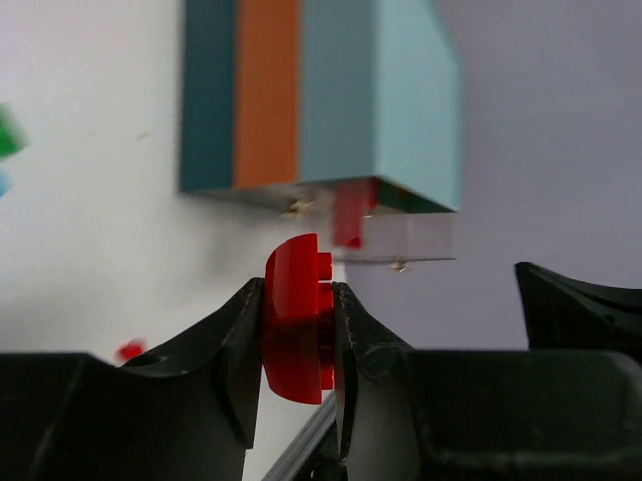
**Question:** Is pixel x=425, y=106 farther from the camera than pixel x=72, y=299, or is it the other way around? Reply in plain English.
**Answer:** Pixel x=425, y=106, it's more distant.

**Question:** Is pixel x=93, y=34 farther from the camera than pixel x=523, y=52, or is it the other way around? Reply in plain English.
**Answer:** Pixel x=523, y=52, it's more distant.

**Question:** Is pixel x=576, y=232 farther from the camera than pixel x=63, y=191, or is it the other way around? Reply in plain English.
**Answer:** Pixel x=576, y=232, it's more distant.

